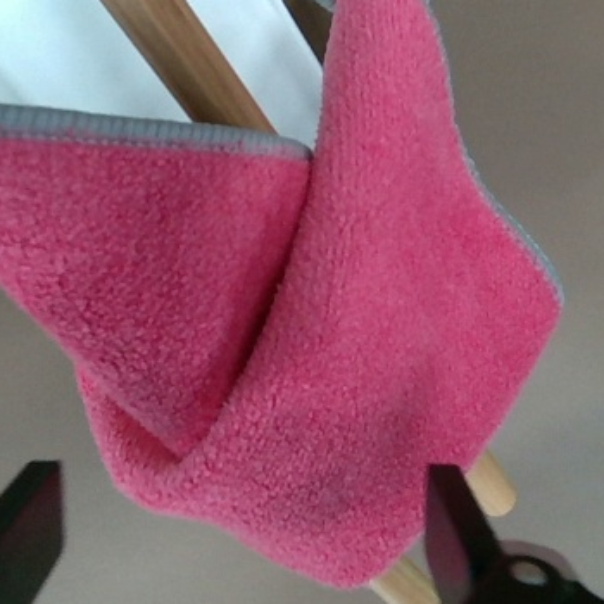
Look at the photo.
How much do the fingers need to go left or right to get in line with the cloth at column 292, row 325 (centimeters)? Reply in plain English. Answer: Relative to the jaws, the side-to-side position of the cloth at column 292, row 325 is 1.1 centimeters to the right.
